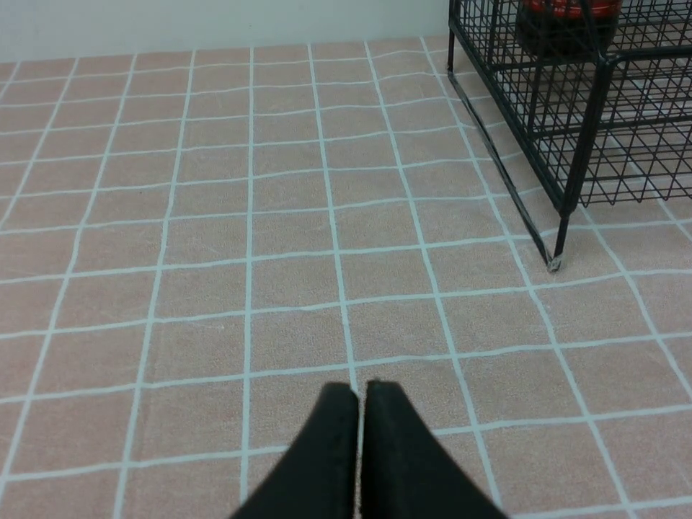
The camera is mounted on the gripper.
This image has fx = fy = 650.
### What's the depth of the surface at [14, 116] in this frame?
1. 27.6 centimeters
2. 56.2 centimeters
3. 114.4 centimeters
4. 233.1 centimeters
2.

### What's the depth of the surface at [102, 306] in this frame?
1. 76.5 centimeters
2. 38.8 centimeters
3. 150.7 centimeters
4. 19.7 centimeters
2.

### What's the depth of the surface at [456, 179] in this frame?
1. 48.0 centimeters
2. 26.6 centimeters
1.

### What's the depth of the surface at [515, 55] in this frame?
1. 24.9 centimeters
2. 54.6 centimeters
2.

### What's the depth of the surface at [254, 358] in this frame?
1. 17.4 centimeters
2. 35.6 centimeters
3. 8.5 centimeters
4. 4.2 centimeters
2.

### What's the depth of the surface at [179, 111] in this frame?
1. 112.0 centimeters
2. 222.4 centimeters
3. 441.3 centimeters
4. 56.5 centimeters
4.

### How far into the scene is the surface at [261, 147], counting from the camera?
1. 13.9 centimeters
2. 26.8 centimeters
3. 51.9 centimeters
3.

